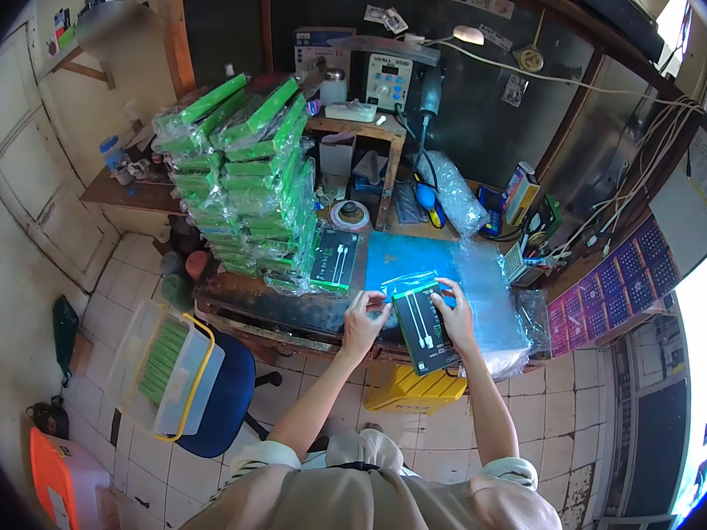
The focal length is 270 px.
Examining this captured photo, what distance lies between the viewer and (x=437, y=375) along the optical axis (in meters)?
0.83

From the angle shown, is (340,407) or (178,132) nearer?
(178,132)

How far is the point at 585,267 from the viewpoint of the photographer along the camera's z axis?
45.3cm

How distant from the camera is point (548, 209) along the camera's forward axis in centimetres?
60.0

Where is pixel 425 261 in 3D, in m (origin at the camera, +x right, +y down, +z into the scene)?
(0.182, -0.008, 0.668)

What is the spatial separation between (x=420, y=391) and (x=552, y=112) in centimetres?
96.1

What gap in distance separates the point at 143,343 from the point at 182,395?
242 millimetres

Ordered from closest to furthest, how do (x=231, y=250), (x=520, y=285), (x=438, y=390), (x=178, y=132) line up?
(x=178, y=132)
(x=231, y=250)
(x=520, y=285)
(x=438, y=390)

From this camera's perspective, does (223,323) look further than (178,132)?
Yes

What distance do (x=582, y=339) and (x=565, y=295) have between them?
0.430ft

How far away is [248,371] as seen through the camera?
0.77 meters

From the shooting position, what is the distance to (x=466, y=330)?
0.43 meters

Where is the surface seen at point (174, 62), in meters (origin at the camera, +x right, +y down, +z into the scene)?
(-0.318, -0.348, 0.294)

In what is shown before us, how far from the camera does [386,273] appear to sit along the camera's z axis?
639mm

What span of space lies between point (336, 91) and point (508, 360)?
2.327 feet

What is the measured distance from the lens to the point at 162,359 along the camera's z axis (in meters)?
0.65

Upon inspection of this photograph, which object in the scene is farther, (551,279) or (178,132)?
(551,279)

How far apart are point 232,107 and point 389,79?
296 mm

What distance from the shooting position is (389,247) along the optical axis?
0.68 m

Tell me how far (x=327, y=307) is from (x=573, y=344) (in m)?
0.58

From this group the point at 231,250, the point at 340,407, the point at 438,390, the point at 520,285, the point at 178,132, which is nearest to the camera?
the point at 178,132

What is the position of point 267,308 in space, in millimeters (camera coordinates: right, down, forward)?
(-192, 98, 579)

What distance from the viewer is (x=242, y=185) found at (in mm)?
391
